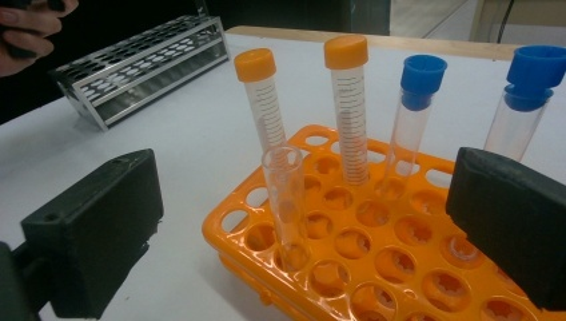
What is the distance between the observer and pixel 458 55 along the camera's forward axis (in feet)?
1.374

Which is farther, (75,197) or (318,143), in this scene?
(318,143)

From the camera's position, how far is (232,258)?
0.531 feet

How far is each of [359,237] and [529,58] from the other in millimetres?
105

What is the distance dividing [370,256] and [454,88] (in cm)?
26.6

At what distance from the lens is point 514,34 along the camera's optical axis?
123.4cm

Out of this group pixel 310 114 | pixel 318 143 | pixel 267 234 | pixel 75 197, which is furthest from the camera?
pixel 310 114

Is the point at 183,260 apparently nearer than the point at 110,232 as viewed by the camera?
No

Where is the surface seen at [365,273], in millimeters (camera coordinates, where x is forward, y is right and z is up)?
(136, 39, -53)

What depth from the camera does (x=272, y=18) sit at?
1.301 metres

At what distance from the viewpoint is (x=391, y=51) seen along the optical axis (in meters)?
0.427

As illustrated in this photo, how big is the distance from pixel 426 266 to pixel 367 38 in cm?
50.0

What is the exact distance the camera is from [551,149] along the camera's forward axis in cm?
23.2

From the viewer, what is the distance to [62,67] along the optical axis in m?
0.413

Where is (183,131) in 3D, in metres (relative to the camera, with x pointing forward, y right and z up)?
(0.362, -0.124, 0.036)

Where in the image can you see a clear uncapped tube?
(287, 201)

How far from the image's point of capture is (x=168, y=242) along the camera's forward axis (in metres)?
0.234

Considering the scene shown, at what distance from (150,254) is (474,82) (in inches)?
14.72
